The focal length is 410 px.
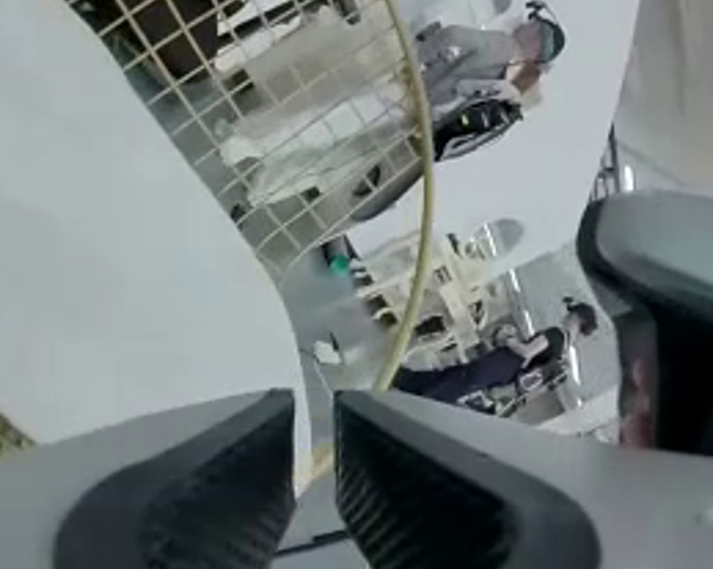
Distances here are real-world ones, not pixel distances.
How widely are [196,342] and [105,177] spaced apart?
4.89 inches

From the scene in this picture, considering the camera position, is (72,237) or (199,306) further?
(199,306)

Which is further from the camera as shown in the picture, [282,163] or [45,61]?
[282,163]

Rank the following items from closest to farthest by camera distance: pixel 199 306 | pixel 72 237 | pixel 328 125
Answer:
1. pixel 72 237
2. pixel 199 306
3. pixel 328 125

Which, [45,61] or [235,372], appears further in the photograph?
[235,372]

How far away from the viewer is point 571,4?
7.573 ft

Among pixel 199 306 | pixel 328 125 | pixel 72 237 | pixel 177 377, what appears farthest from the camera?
pixel 328 125

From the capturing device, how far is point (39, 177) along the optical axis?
0.572 feet

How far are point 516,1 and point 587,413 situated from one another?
3855mm

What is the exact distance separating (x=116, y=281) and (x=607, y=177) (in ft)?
21.254

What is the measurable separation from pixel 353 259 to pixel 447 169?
102.8cm

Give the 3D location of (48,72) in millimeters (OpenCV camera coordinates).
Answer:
(-195, -128, 197)

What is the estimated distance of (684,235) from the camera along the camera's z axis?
9.7cm

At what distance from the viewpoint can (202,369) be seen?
0.260m

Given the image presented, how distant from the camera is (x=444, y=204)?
3.183m

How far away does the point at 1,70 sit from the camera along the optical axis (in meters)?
0.158

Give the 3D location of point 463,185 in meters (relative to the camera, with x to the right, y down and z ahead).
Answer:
(0.831, -0.736, 3.095)

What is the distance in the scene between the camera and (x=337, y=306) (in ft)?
8.163

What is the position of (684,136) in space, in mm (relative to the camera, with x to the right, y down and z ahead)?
(4967, -1954, 5208)

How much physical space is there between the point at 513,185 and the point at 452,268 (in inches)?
32.24

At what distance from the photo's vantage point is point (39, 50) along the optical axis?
190mm

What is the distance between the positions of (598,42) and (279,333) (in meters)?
3.332

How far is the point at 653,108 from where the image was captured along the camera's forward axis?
17.717 feet
